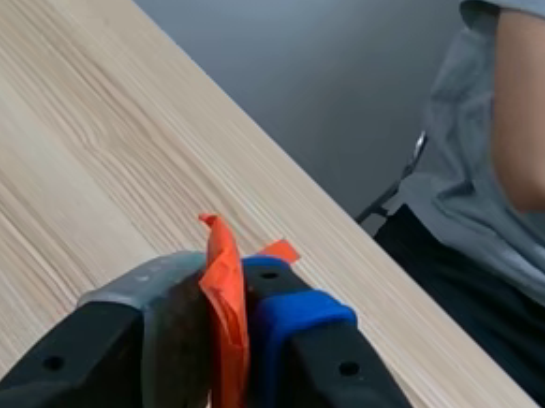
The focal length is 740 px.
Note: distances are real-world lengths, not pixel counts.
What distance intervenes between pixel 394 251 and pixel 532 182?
0.645ft

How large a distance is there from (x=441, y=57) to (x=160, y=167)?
58.6cm

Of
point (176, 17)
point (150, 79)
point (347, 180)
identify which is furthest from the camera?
point (347, 180)

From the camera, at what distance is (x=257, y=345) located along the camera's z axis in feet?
0.357

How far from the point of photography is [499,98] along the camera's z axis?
70.4 cm

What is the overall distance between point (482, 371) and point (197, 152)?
10.31 inches

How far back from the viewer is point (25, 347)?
1.362 feet

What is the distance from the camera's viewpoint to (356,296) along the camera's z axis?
51.3 centimetres

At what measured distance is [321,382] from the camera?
0.284 feet

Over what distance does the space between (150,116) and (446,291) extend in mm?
374

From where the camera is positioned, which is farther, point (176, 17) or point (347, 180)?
point (347, 180)

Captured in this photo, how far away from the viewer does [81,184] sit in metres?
0.505

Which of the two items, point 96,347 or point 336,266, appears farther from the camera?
point 336,266

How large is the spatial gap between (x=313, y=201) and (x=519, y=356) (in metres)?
0.344

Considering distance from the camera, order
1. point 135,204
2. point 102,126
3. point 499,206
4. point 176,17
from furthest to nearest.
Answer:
point 176,17 → point 499,206 → point 102,126 → point 135,204

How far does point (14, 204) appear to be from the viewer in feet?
1.564

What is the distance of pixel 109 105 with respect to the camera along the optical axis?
1.847ft

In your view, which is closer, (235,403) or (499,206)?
(235,403)

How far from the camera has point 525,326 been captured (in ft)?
2.496

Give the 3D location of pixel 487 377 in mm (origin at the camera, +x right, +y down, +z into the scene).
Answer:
(151, 121, 501)

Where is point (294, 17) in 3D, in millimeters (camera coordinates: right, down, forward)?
(29, -237, 963)

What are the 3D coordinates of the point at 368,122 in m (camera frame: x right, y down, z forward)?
(0.141, -0.118, 1.088)

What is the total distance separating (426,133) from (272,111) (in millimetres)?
274
